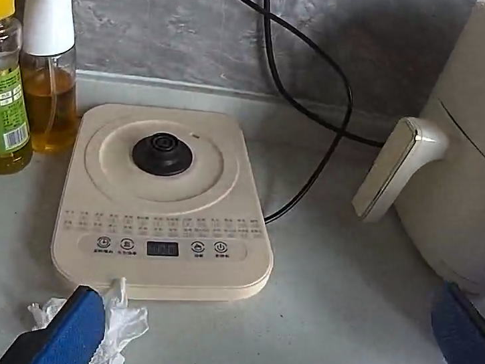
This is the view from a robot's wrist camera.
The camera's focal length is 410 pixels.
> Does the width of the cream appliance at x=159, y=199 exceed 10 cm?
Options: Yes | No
Yes
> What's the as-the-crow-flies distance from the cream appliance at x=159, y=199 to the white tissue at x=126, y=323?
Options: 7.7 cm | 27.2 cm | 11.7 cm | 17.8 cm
11.7 cm
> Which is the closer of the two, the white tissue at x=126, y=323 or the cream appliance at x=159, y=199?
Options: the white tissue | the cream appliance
the white tissue
